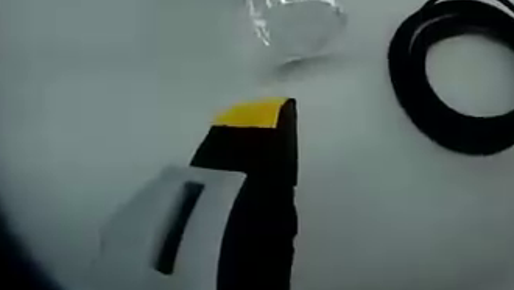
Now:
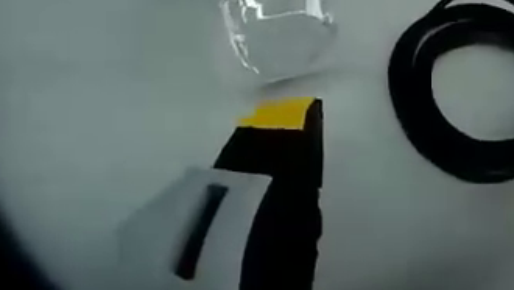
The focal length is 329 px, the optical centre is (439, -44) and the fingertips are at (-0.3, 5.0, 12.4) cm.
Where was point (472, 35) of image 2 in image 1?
[462, 27]
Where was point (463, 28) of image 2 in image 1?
[454, 21]
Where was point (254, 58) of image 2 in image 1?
[276, 39]
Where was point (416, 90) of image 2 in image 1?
[412, 74]
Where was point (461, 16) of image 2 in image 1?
[453, 10]
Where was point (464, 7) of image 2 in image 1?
[455, 2]
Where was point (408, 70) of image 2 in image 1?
[405, 57]
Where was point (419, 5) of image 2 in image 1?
[414, 2]
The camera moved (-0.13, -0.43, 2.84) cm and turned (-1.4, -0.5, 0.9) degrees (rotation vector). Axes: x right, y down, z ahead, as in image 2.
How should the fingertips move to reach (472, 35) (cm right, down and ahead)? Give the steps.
Match in image 1: (462, 27)
Lens distortion: small
With the camera's turn undone = (462, 27) rotated by (1.4, 0.5, -0.9) degrees = (466, 18)
Parallax in y = 18 − 35 = -17 px
Pixels from centre = 18 − (-44) = 62 px
Depth = (focal length × move down − pixels from centre × move ahead) / parallax = (329 × (-0.43) − 62 × 2.84) / (-17) = (-141.47 − 176.08) / (-17) = -317.55 / (-17) = 18.7 cm
Right of the camera = (x − centre x) × depth / focal length = (472 − 439) × 18.7 / 329 = 1.9 cm
Down from the camera = (y − centre y) × depth / focal length = (35 − (-44)) × 18.7 / 329 = 4.5 cm
From the fingertips = (right, down, depth) − fingertips = (1.9, 4.5, 18.7) − (-0.3, 5.0, 12.4) = (2.2, -0.5, 6.3) cm
Between the fingers? no
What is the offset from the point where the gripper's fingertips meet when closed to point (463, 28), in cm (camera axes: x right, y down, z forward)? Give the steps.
Match in image 1: (454, 21)
Lens distortion: small
With the camera's turn undone = (454, 21) rotated by (1.4, 0.5, -0.9) degrees = (458, 12)
Parallax in y = 12 − 28 = -16 px
Pixels from centre = 12 − (-44) = 56 px
Depth = (focal length × move down − pixels from centre × move ahead) / parallax = (329 × (-0.43) − 56 × 2.84) / (-16) = (-141.47 − 159.04) / (-16) = -300.51 / (-16) = 18.8 cm
Right of the camera = (x − centre x) × depth / focal length = (463 − 439) × 18.8 / 329 = 1.4 cm
Down from the camera = (y − centre y) × depth / focal length = (28 − (-44)) × 18.8 / 329 = 4.1 cm
From the fingertips = (right, down, depth) − fingertips = (1.4, 4.1, 18.8) − (-0.3, 5.0, 12.4) = (1.7, -0.9, 6.4) cm
Between the fingers? no
